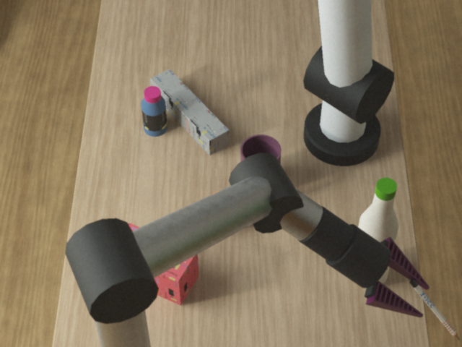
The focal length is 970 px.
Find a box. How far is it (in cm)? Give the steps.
Location: (191, 113)
Opposite edges: (178, 122), (200, 101)
Span in pixels = √((200 − 178)² + (122 − 101)²) = 30 px
Real span ≈ 5.5 cm
Depth = focal length × real span ÷ span in pixels = 970 × 5.5 ÷ 30 = 177.8 cm
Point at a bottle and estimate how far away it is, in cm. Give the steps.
Location: (154, 112)
Opposite edges: (142, 112), (165, 110)
Span in pixels = √((165 − 142)² + (112 − 110)²) = 23 px
Real span ≈ 4.1 cm
Depth = focal length × real span ÷ span in pixels = 970 × 4.1 ÷ 23 = 172.9 cm
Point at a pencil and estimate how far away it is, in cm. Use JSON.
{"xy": [434, 308], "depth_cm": 127.3}
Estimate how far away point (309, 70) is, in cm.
163.3
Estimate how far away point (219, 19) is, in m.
1.969
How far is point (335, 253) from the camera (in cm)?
120.4
